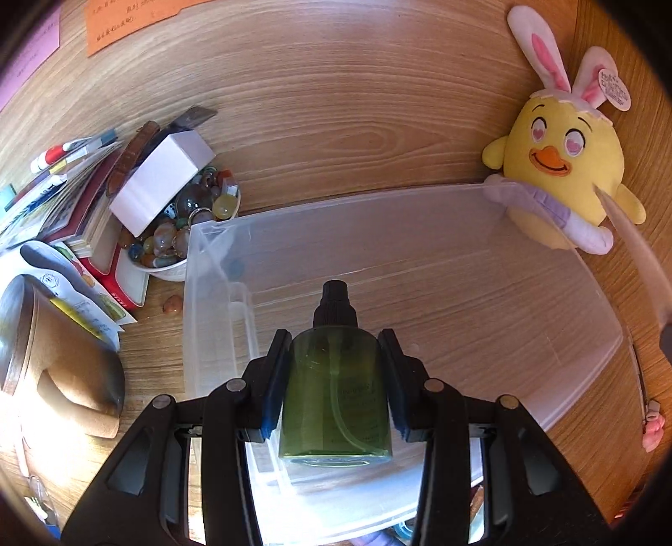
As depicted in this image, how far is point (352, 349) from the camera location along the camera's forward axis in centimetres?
9.3

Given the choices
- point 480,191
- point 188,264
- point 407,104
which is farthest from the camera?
point 407,104

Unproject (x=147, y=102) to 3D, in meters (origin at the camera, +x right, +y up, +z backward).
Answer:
(-0.155, 0.139, -0.133)

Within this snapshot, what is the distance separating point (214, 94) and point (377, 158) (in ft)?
0.556

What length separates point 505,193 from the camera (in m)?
0.179

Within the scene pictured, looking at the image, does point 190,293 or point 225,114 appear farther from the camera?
point 225,114

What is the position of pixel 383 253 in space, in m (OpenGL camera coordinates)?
(0.037, 0.015, -0.204)

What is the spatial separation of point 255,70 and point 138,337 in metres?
0.237

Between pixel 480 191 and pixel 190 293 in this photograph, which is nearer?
pixel 190 293

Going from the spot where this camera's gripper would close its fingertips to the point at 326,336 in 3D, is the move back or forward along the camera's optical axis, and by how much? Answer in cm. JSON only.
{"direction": "back", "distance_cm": 3.3}

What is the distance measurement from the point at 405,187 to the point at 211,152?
0.699 ft

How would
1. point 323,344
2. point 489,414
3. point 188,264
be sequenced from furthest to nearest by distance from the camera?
point 188,264
point 323,344
point 489,414

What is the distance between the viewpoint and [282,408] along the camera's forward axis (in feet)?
0.277

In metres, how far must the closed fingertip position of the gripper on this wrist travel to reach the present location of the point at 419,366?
0.054

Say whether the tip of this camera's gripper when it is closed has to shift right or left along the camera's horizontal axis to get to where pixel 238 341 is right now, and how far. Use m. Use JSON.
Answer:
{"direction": "left", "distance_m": 0.063}

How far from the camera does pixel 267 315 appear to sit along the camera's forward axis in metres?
0.183

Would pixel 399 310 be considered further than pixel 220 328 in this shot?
Yes

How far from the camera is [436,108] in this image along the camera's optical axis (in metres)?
0.210

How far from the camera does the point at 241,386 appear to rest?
7.5cm

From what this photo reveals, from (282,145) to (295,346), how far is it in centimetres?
18.4

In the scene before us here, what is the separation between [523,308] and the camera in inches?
7.30

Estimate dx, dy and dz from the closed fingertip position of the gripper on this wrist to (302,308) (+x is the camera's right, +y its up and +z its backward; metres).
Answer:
(-0.024, 0.008, -0.056)

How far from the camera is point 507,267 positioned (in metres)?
0.211

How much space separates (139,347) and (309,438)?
0.181m

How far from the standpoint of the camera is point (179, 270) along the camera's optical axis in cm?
15.4

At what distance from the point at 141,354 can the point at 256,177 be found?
190 millimetres

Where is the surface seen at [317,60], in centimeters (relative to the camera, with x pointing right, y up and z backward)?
(-1.5, 16.9, -15.5)
